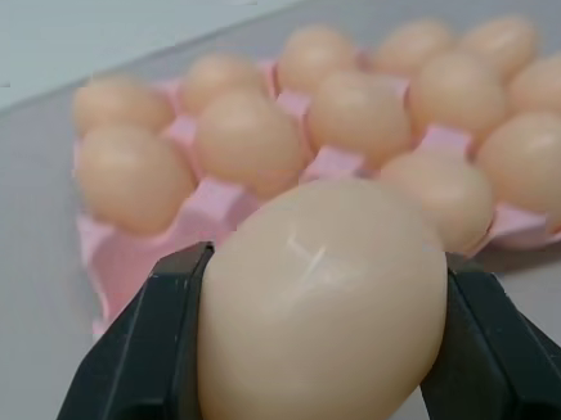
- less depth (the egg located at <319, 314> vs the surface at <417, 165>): The egg located at <319, 314>
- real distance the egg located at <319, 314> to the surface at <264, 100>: 132 millimeters
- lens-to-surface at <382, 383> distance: 72 millimeters
